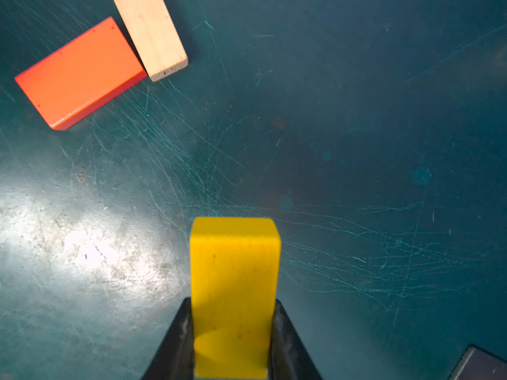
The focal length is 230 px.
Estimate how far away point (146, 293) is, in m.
0.165
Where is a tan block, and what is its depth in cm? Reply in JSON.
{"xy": [149, 31], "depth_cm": 12.8}
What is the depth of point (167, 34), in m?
0.130
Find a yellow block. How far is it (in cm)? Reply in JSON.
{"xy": [234, 262], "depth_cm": 7.2}
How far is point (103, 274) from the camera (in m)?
0.158
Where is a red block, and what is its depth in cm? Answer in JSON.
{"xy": [80, 72], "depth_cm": 12.6}
